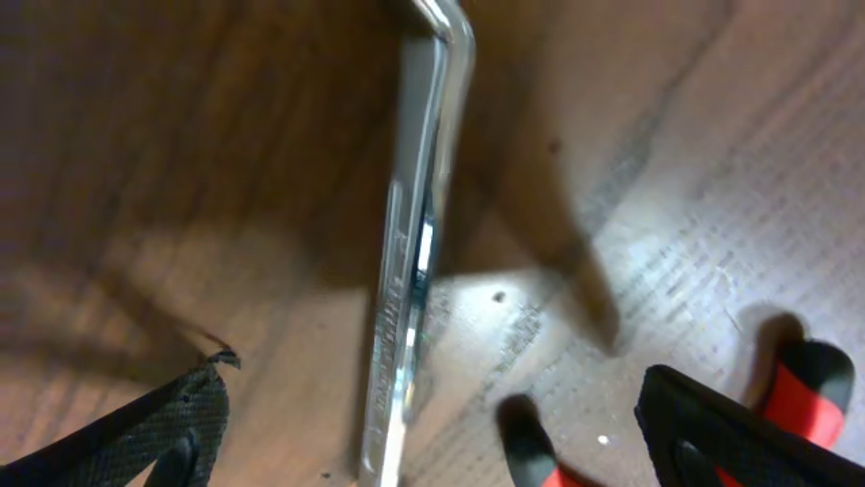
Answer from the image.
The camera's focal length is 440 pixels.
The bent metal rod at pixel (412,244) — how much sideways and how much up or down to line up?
Left by 0.3 centimeters and up by 3.6 centimeters.

